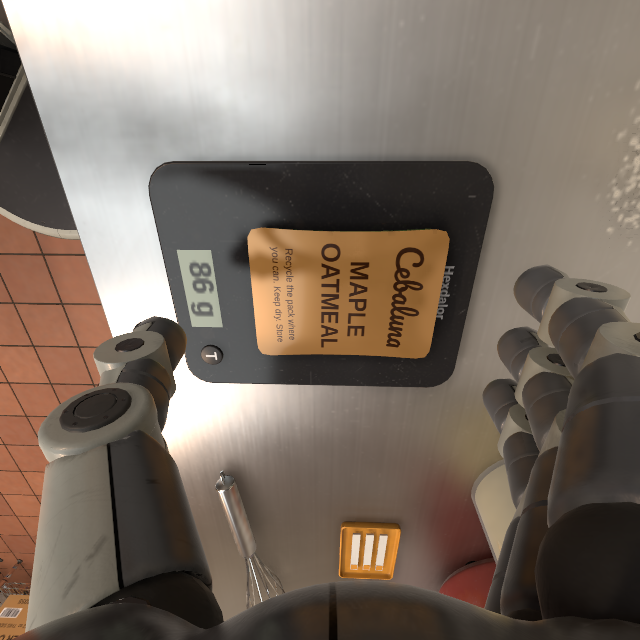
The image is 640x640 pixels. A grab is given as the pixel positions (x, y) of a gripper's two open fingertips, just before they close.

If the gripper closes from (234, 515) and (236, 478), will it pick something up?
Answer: No

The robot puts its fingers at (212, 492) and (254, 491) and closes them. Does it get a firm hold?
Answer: Yes

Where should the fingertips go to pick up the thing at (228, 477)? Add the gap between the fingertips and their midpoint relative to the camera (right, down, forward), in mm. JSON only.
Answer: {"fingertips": [[210, 505], [263, 493]], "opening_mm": 67, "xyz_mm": [-93, 201, 359]}

